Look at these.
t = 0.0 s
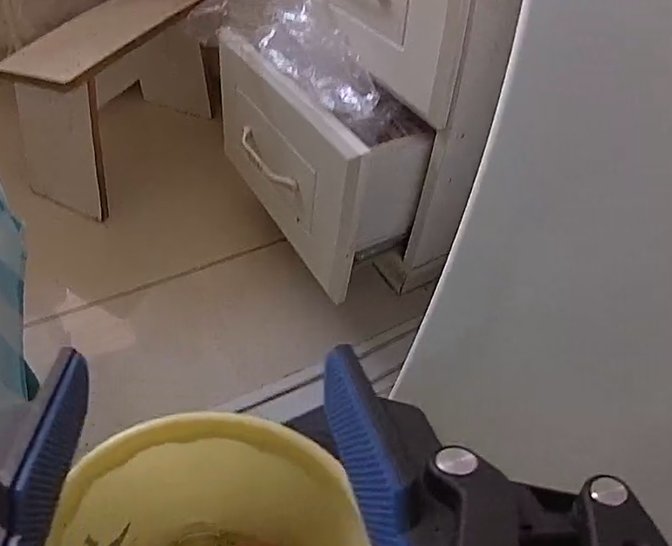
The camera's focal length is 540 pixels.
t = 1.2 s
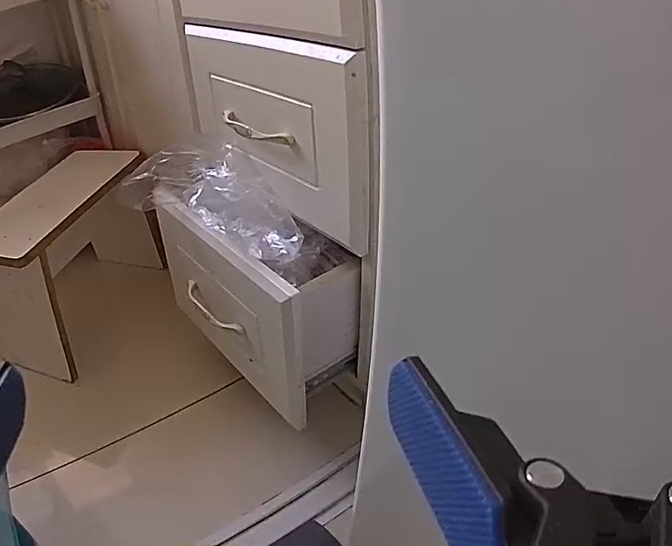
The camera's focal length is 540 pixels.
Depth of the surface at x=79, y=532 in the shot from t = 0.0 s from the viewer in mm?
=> approx. 321mm
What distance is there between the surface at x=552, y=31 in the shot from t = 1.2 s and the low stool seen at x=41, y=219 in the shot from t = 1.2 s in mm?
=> approx. 794mm
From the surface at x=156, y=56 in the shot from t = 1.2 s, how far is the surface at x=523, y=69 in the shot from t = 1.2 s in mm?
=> approx. 706mm
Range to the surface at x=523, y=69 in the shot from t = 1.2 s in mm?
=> approx. 193mm
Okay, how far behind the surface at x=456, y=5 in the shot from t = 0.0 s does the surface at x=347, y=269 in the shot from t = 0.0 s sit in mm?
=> approx. 181mm
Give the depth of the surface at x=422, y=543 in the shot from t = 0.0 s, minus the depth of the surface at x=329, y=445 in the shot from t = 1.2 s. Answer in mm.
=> -671mm
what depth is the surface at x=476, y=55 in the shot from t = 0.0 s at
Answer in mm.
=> approx. 467mm
